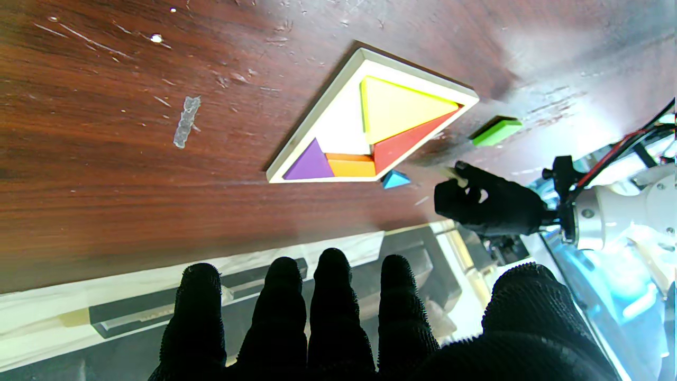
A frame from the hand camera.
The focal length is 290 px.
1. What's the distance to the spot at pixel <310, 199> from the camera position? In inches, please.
16.4 inches
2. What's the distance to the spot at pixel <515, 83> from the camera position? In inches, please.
11.8 inches
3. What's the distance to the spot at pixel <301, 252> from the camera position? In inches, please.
26.2 inches
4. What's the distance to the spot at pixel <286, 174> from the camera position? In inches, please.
11.9 inches
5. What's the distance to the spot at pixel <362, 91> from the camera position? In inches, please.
8.9 inches
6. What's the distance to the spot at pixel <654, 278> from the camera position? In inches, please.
73.6 inches
